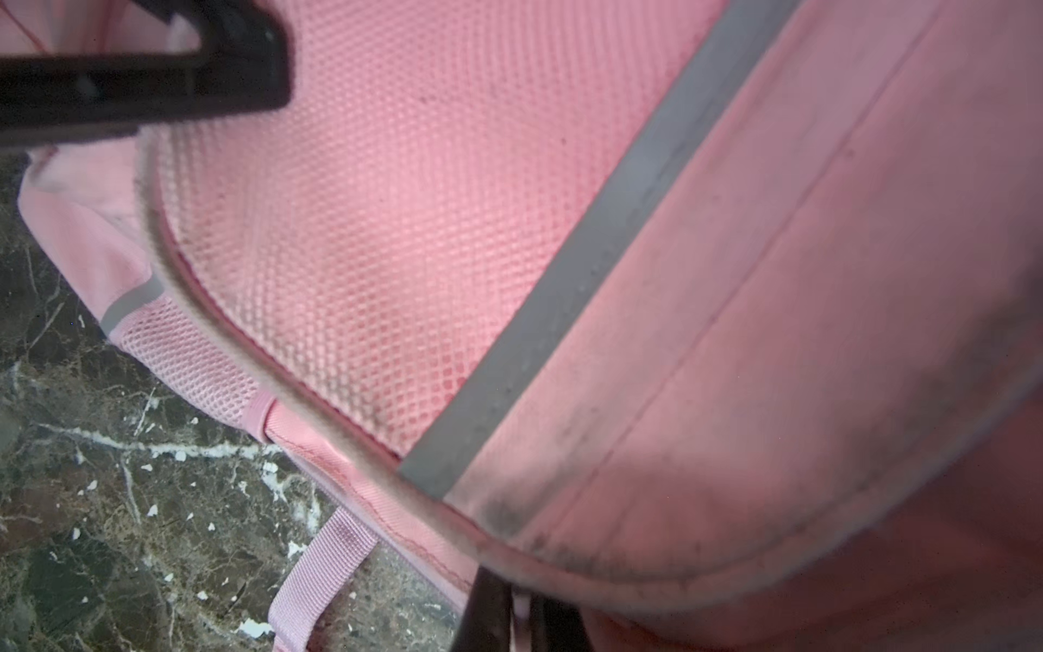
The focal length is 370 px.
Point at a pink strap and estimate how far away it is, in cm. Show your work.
Pixel: (342, 544)
Edges: (292, 569), (334, 597)
Size in the image = √((334 - 292)² + (597 - 569)²) = 50 px
Real size ≈ 2.4 cm
Depth = focal length × real size / size in the image = 370 × 2.4 / 50 = 17.8 cm
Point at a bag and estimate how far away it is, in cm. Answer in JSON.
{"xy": [614, 265], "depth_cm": 6.1}
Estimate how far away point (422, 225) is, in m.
0.069
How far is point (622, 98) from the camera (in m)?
0.063
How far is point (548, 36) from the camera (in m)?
0.066
